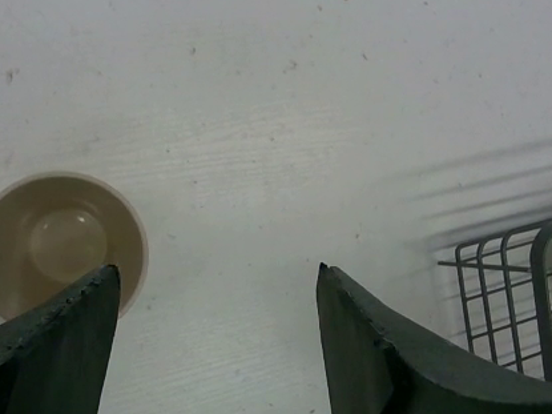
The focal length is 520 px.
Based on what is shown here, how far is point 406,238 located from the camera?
16.26 inches

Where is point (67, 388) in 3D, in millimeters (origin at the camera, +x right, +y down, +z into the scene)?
(-42, 36, 101)

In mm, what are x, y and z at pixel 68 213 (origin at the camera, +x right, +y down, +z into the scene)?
(-133, 4, 323)

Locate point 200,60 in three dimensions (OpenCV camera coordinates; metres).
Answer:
(-0.053, -0.101, 0.358)

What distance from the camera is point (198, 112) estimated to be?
357mm

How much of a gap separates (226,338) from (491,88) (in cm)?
29.8

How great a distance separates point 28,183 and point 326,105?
0.755 ft

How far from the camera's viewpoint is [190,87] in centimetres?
35.6

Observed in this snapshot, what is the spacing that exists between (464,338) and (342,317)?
34.9 cm

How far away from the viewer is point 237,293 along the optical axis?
365 millimetres

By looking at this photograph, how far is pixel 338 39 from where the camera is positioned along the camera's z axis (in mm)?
395

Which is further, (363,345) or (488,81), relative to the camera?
(488,81)

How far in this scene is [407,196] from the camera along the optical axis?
41.4 centimetres

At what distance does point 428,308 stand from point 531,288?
0.337 feet

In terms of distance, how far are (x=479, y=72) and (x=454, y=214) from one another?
0.120m

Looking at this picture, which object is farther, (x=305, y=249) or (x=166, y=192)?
(x=305, y=249)

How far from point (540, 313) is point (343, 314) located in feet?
0.818

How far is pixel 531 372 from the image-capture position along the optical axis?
1.479 feet

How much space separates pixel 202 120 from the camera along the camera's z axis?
35.8 centimetres

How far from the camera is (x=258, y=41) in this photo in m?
0.373

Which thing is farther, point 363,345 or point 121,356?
point 121,356

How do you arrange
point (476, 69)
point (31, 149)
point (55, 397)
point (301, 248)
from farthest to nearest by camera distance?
point (476, 69) > point (301, 248) > point (31, 149) > point (55, 397)

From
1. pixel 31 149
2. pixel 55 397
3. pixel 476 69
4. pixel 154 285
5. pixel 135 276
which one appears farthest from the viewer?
pixel 476 69
